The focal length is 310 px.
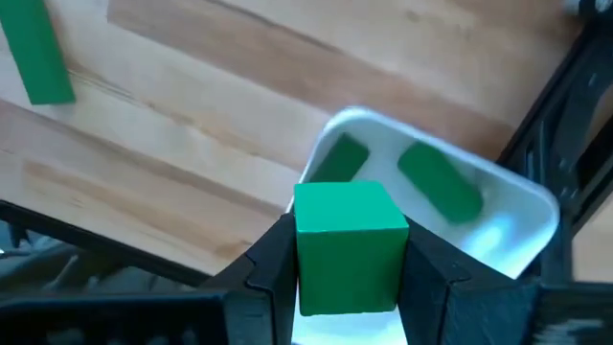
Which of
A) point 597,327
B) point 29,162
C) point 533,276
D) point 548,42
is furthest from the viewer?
point 29,162

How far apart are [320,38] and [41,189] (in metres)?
0.27

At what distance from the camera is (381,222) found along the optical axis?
8.4 cm

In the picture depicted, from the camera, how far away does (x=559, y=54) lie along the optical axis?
211 millimetres

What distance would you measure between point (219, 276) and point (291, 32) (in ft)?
0.63

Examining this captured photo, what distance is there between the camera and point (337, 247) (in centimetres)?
8.3

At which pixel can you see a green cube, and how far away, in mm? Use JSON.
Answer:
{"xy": [349, 243], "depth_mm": 83}

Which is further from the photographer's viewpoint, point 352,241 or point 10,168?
point 10,168

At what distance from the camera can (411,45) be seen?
0.706ft

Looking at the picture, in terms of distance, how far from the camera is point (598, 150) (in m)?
0.22

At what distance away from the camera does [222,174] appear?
25.8 cm

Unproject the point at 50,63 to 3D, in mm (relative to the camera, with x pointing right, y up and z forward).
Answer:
(-190, 80, 223)

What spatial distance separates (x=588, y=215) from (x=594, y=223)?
0.085ft

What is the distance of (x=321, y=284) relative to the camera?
0.284ft

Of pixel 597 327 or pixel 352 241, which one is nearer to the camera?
pixel 597 327

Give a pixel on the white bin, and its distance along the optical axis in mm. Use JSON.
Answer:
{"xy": [522, 207], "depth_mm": 188}

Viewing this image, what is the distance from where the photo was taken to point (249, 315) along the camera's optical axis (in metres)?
0.05

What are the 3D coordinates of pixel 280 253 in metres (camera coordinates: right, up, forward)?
(-0.008, -0.019, 0.076)

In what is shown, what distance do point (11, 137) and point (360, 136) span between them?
289mm
